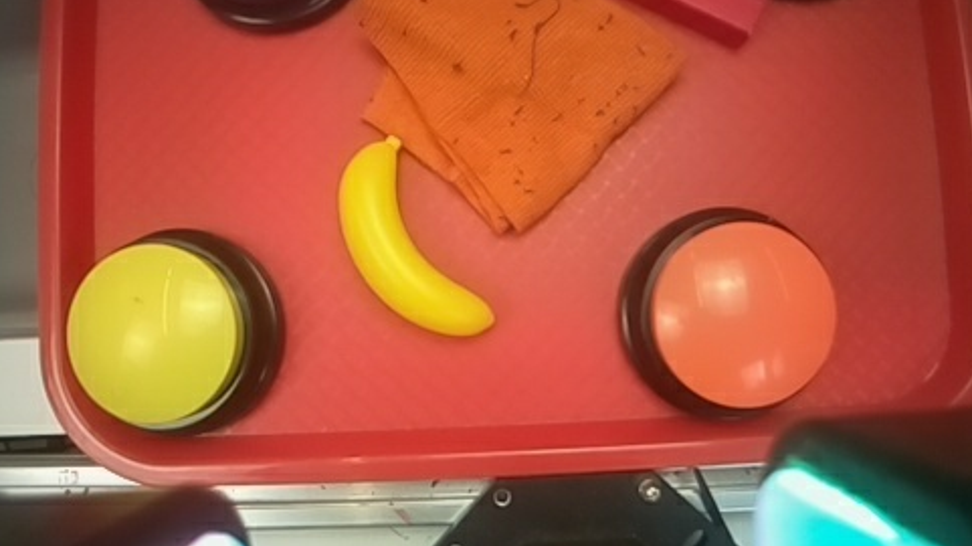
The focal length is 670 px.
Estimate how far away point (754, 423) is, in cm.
27.7
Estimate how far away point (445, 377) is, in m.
0.280
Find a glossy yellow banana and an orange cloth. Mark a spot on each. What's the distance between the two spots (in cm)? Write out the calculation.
Glossy yellow banana: at (382, 247), depth ≈ 25.6 cm
Orange cloth: at (518, 67), depth ≈ 25.7 cm
Gap across the image ≈ 8.7 cm
Depth gap = 25.7 - 25.6 = 0.1 cm
Straight-line distance = sqrt(gap across the image^2 + depth gap^2) = sqrt(8.7^2 + 0.1^2) = 8.7 cm
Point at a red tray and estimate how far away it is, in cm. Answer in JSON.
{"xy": [871, 180], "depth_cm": 28.7}
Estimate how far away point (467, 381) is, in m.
0.281
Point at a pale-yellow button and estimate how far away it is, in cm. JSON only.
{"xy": [156, 328], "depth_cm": 24.4}
